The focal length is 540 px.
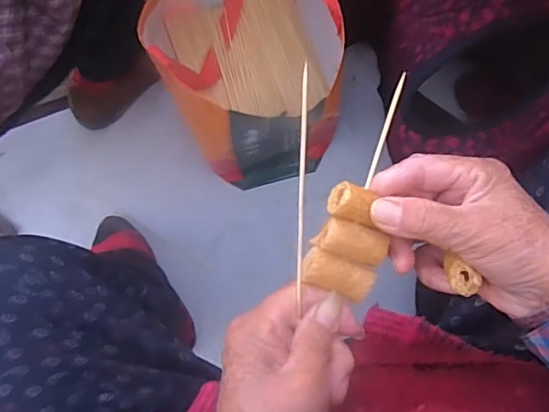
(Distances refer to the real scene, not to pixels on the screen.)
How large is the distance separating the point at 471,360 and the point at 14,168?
732 mm

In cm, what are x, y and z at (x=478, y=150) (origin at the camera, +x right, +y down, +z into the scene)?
(23.1, -6.2, 59.9)

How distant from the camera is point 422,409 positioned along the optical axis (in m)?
0.271

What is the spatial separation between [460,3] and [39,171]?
0.645 meters

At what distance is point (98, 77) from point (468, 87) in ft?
1.902

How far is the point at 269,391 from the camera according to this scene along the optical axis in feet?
0.887

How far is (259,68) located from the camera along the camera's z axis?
79.4cm

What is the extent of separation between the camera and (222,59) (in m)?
0.790

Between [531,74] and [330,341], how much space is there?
633mm

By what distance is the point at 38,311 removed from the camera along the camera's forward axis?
38.0cm

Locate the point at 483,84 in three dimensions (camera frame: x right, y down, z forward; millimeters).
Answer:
(340, -195, 859)

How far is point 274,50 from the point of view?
79.6 centimetres

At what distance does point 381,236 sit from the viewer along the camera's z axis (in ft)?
1.009

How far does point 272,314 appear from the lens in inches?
11.62

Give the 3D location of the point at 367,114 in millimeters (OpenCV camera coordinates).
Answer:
(151, -145, 858)

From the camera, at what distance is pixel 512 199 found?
0.949ft
